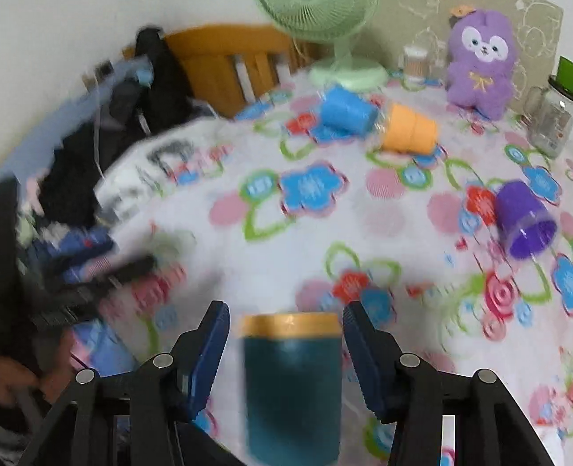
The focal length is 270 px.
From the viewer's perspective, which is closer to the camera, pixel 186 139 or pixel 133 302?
pixel 133 302

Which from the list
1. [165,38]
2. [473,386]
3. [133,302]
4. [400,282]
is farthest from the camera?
[165,38]

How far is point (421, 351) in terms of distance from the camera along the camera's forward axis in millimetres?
208

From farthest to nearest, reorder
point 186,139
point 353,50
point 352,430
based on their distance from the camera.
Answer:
point 186,139, point 353,50, point 352,430

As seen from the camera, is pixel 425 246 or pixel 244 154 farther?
pixel 244 154

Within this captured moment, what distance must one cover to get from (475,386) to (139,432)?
0.095 m

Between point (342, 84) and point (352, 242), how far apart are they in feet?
1.205

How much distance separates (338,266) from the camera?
0.894 feet

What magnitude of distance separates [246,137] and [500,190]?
38.4 cm

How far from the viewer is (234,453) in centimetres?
18.1

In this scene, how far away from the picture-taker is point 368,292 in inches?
9.88

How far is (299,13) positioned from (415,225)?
15.01 inches

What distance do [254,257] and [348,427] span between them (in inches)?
7.77

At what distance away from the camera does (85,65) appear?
33.12 inches

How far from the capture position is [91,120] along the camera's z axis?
2.926 ft

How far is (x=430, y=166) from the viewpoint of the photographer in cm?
33.1

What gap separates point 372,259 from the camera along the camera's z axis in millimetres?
270

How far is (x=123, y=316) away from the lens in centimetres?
27.6

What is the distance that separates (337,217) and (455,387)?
9.98 inches

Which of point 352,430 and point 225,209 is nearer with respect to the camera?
point 352,430

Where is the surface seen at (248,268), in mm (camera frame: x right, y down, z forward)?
(-41, 38, 290)

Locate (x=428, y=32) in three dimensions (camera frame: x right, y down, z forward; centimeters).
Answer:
(30.1, -42.6, 40.4)

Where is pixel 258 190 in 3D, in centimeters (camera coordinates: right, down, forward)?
(-3.6, -5.5, 35.4)
